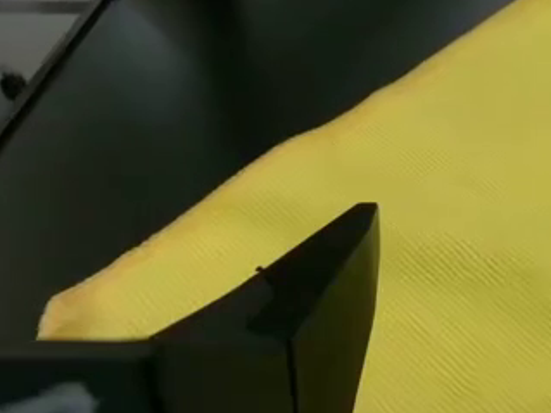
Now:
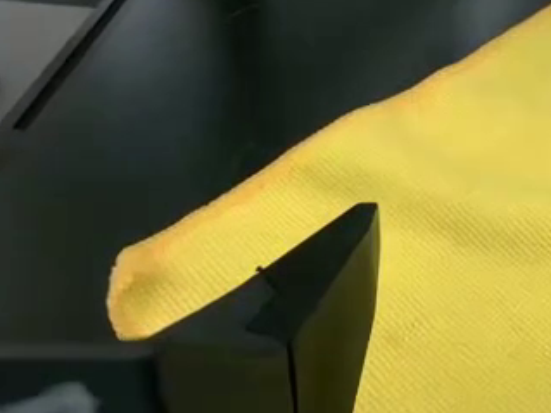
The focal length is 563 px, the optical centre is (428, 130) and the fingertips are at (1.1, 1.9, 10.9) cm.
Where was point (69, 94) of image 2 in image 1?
[27, 136]
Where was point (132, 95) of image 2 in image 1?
[86, 133]
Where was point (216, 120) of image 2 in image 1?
[161, 154]
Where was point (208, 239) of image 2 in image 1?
[137, 282]
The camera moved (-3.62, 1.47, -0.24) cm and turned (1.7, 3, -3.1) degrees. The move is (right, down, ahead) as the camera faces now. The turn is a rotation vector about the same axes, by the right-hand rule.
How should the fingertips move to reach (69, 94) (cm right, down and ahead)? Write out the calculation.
Match in image 1: (27, 136)
Lens distortion: small
With the camera's turn undone = (27, 136) rotated by (-1.7, -3, 3.1) degrees = (-19, 130)
Parallax in x = -19 − 69 = -88 px
Pixels from centre = -19 − 428 = -447 px
Depth = (focal length × move right − pixels from centre × move ahead) ÷ parallax = (563 × (-3.62) − (-447) × (-0.24)) ÷ (-88) = (-2038.06 − 107.28) ÷ (-88) = -2145.34 ÷ (-88) = 24.4 cm
Right of the camera = (x − centre x) × depth ÷ focal length = (69 − 428) × 24.4 ÷ 563 = -15.6 cm
Down from the camera = (y − centre y) × depth ÷ focal length = (94 − 130) × 24.4 ÷ 563 = -1.6 cm
From the fingertips = (right, down, depth) − fingertips = (-15.6, -1.6, 24.4) − (1.1, 1.9, 10.9) = (-16.7, -3.5, 13.5) cm
Between the fingers? no
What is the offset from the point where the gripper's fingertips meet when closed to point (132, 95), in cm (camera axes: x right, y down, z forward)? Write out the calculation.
Match in image 1: (86, 133)
Lens distortion: small
With the camera's turn undone = (86, 133) rotated by (-1.7, -3, 3.1) degrees = (44, 130)
Parallax in x = 44 − 132 = -88 px
Pixels from centre = 44 − 428 = -384 px
Depth = (focal length × move right − pixels from centre × move ahead) ÷ parallax = (563 × (-3.62) − (-384) × (-0.24)) ÷ (-88) = (-2038.06 − 92.16) ÷ (-88) = -2130.22 ÷ (-88) = 24.2 cm
Right of the camera = (x − centre x) × depth ÷ focal length = (132 − 428) × 24.2 ÷ 563 = -12.7 cm
Down from the camera = (y − centre y) × depth ÷ focal length = (95 − 130) × 24.2 ÷ 563 = -1.5 cm
From the fingertips = (right, down, depth) − fingertips = (-12.7, -1.5, 24.2) − (1.1, 1.9, 10.9) = (-13.8, -3.4, 13.3) cm
Between the fingers? no
